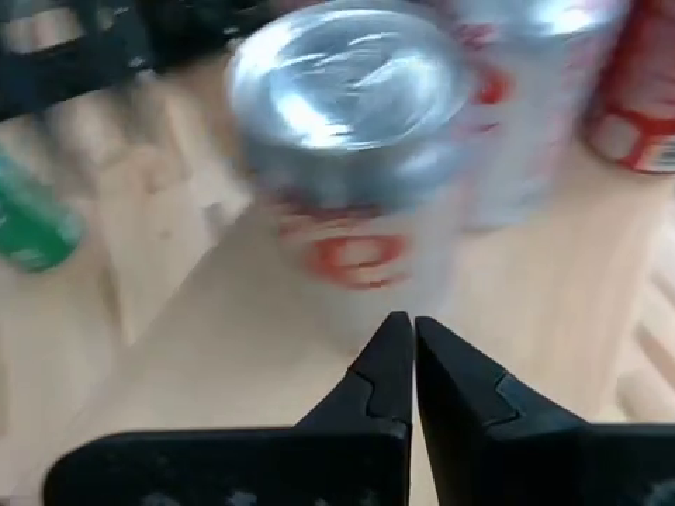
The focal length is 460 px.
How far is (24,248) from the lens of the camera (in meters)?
0.38

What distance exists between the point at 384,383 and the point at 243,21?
1.902 ft

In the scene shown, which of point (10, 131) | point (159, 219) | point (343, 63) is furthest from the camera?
point (10, 131)

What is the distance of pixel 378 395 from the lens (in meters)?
0.07

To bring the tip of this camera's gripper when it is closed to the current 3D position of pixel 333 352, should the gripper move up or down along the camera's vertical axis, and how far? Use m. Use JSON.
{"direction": "down", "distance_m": 0.026}

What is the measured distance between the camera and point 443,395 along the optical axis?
7.3 centimetres

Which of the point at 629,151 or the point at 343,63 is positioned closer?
the point at 343,63

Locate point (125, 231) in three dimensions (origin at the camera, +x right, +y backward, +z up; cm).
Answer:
(-19.4, -43.7, 2.0)

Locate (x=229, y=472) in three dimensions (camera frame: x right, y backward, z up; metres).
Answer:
(-0.008, -0.035, -0.017)

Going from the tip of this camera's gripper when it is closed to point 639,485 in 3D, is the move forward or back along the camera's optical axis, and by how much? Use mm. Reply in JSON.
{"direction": "back", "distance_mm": 74}

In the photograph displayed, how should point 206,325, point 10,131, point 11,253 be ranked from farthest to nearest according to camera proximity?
point 10,131, point 11,253, point 206,325

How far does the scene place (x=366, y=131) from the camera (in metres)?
0.11

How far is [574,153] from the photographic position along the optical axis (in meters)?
0.24

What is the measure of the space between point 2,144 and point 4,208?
0.21m

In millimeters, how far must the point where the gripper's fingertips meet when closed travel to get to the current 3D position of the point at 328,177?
43

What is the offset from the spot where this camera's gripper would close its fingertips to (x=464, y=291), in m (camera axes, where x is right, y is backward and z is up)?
(0.039, -0.100, 0.000)

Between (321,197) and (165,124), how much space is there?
43.9 centimetres

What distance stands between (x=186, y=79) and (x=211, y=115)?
0.07 m

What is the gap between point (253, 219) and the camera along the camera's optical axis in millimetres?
244

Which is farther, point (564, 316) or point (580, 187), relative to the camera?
point (580, 187)

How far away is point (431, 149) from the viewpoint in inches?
4.30

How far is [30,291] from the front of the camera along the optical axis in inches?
16.44

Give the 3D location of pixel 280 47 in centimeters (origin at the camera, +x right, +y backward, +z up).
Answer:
(-1.5, -12.4, 5.6)

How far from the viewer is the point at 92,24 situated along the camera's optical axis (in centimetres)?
56.9

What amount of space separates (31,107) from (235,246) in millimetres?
442

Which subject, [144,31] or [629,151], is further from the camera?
[144,31]

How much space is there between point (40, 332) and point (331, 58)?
38.5 cm
